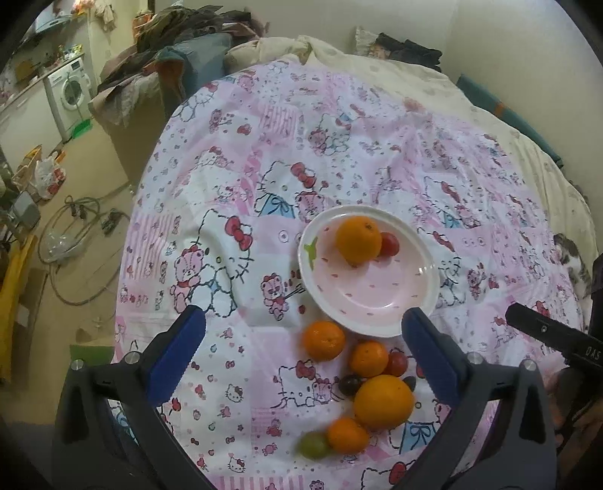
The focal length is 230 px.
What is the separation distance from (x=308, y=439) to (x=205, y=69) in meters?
0.629

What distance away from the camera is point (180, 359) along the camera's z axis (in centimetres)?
7.5

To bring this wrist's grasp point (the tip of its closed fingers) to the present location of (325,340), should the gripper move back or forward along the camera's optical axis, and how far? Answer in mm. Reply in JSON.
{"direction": "forward", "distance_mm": 84}

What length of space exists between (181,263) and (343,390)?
0.762 ft

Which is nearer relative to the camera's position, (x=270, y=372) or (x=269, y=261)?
(x=270, y=372)

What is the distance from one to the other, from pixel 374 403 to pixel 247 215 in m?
0.272

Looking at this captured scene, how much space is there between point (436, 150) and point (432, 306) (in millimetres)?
408

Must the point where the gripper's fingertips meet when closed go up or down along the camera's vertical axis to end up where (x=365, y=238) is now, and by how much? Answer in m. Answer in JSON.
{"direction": "up", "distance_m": 0.039}

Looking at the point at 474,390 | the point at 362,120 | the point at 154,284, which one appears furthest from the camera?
the point at 362,120

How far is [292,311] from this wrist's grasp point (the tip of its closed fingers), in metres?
0.125

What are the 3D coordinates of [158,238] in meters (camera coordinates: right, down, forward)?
(-0.203, -0.005, 0.282)

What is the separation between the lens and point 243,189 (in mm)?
328

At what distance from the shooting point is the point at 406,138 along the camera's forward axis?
48.5 cm

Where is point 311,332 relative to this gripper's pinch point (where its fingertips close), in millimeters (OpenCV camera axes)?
(9, 57, 92)

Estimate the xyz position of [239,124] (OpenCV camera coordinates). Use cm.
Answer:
(-12.6, -23.2, 40.5)

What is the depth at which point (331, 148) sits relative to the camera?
44.7 centimetres

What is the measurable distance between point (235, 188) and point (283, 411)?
0.292 m

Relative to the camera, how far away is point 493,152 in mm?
594

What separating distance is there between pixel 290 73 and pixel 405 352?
74.2cm

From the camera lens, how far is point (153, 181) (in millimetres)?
305

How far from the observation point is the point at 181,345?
7.8cm

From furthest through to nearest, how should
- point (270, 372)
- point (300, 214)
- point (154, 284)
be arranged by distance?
point (300, 214), point (154, 284), point (270, 372)

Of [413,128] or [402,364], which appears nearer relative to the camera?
[402,364]

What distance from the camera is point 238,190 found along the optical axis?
32.2cm

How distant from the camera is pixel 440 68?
102.8 centimetres

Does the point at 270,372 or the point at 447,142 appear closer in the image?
the point at 270,372

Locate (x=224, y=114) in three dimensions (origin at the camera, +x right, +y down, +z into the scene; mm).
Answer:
(-157, -255, 394)
